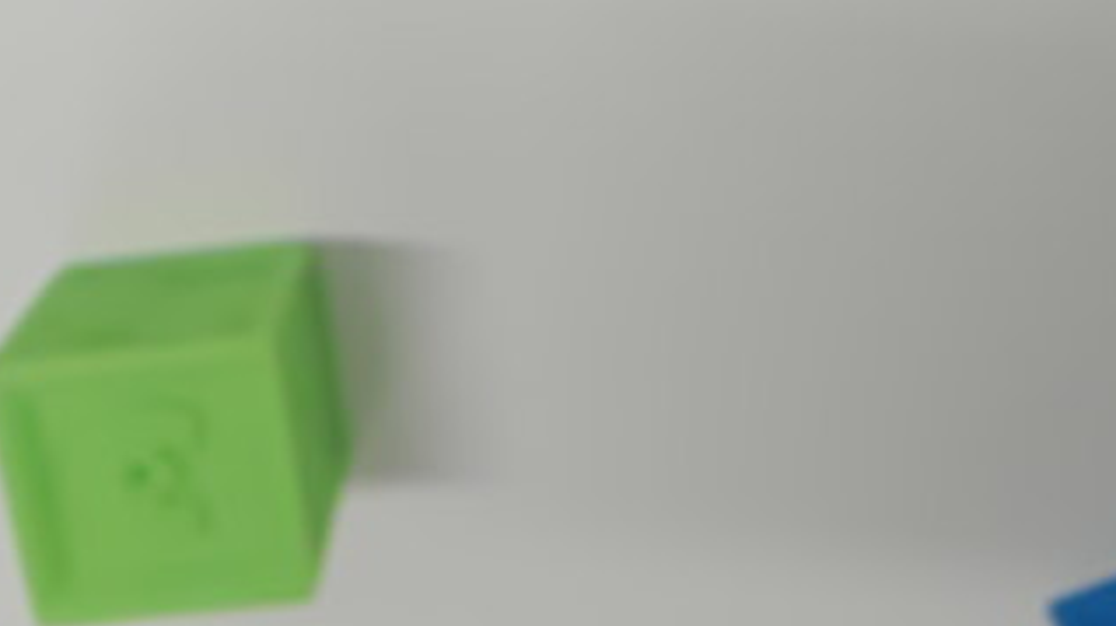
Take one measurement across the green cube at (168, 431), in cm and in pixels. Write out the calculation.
Actual size ≈ 7.2 cm
Edge pixels: (149, 260), (188, 611)
Size in the image = √((188 - 149)² + (611 - 260)²) = 353 px
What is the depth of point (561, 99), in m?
0.36
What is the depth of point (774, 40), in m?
0.36
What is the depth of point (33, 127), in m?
0.37
